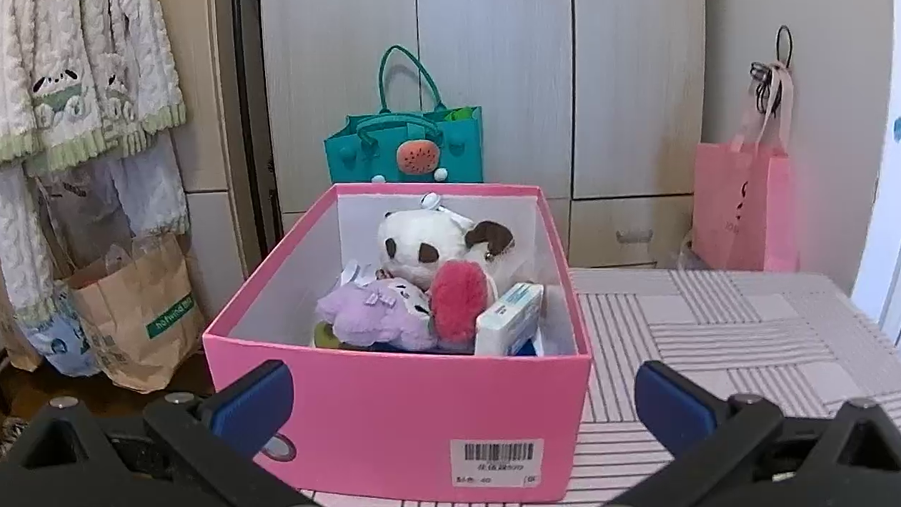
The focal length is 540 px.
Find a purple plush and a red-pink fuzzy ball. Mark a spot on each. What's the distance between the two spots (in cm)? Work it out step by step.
Purple plush: at (383, 310), depth: about 39.0 cm
Red-pink fuzzy ball: at (459, 294), depth: about 38.5 cm
Offset across the image: about 5.7 cm
Depth offset = 39.0 - 38.5 = 0.5 cm
Straight-line distance = sqrt(offset across the image^2 + depth offset^2) = sqrt(5.7^2 + 0.5^2) = 5.7 cm
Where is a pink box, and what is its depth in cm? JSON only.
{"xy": [387, 426], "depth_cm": 26.8}
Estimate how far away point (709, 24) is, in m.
1.181
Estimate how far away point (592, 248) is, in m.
1.340
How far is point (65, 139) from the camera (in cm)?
83.2
